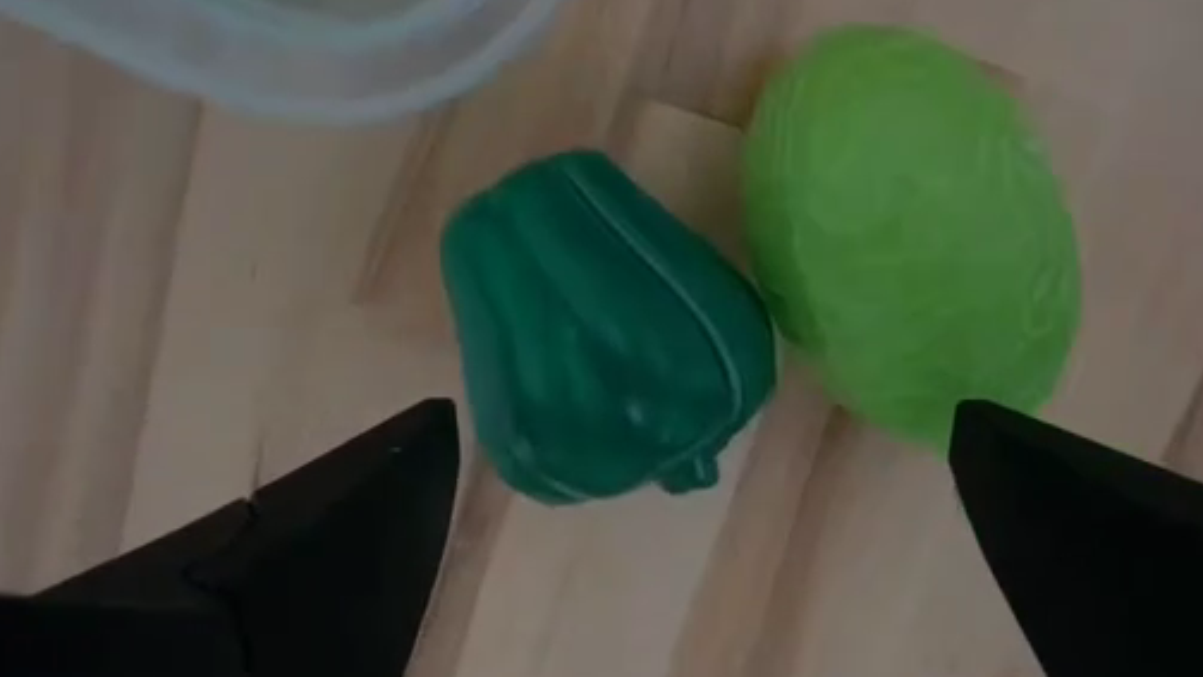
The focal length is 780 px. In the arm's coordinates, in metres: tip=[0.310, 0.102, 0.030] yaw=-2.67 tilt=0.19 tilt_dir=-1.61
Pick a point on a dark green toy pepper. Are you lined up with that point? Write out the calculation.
Dark green toy pepper: pixel (613, 321)
Spot straight below the gripper: (705, 437)
Error right in the image ≈ -0.013 m
Error up in the image ≈ 0.017 m
Image right, in the arm's axes = (cos(yaw), sin(yaw)) = (cos(-2.67), sin(-2.67)) = (-0.891, -0.454)
Image up, in the arm's axes = (-sin(yaw), cos(yaw)) = (0.454, -0.891)
Move = error right × image right + error up × image up = -0.013 × (-0.891, -0.454) + 0.017 × (0.454, -0.891) = (0.019, -0.009) m
Goal = tip + move = (0.310, 0.102) + (0.019, -0.009) = (0.329, 0.093) m
Distance to move = √(0.019² + (-0.009)²) = 0.021 m
Lined up (within 0.02 m)? 0.021 ≥ 0.02, so no
